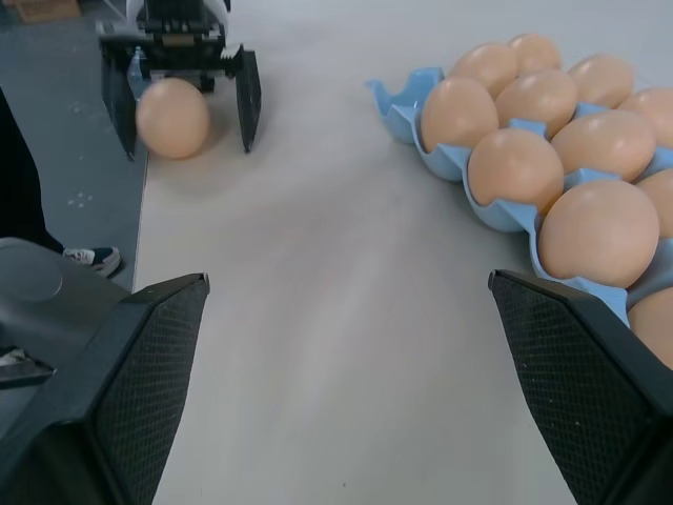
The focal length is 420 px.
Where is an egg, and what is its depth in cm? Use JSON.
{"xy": [599, 231], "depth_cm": 15.7}
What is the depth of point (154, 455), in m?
0.069
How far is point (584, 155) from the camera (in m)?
0.197
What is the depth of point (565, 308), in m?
0.073
